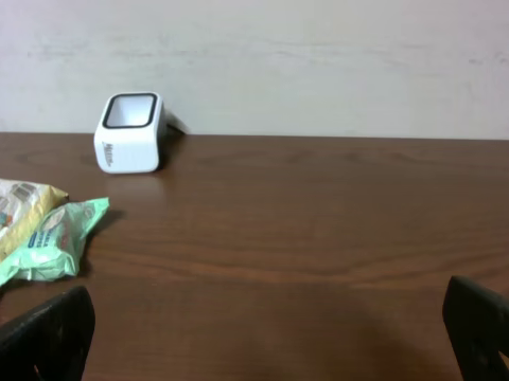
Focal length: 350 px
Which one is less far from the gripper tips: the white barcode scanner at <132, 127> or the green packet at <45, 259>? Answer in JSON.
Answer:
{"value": "green packet"}
